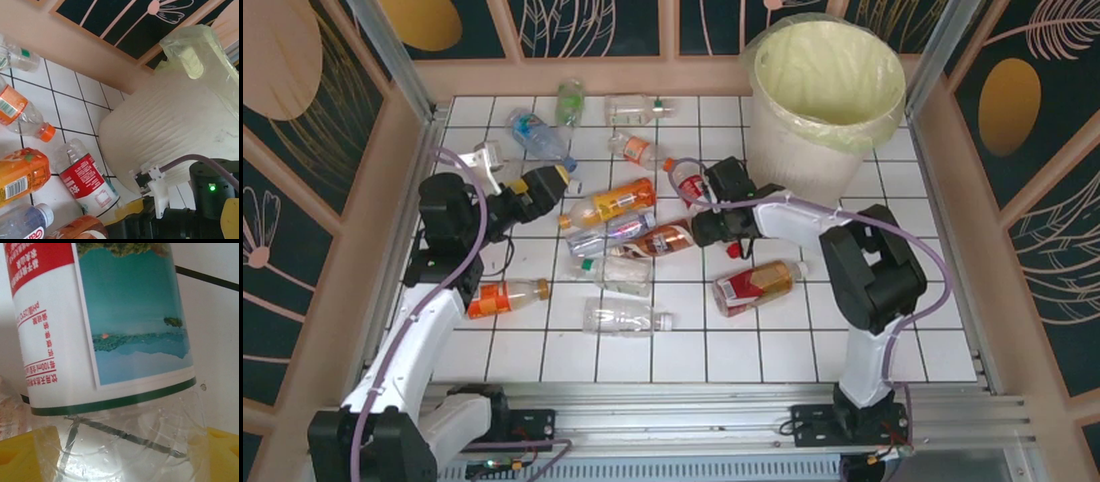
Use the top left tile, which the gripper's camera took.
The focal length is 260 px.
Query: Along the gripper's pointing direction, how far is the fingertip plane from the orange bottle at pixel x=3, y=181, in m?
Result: 0.165m.
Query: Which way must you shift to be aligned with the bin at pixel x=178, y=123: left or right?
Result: Right.
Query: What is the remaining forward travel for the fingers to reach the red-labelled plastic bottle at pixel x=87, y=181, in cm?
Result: 25.2cm.
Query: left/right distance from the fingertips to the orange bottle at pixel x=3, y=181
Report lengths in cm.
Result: 10.6cm left.
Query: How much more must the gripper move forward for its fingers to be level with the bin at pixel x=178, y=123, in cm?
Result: 33.7cm.
